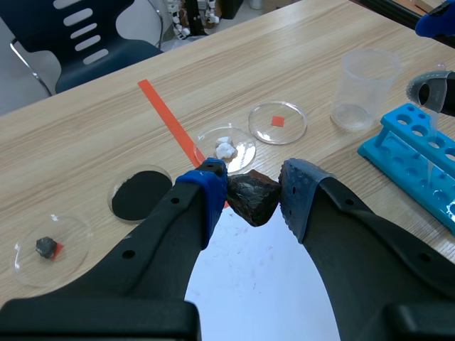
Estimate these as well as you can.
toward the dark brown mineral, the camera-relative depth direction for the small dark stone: closer
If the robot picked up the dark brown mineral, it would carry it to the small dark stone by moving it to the left in the frame.
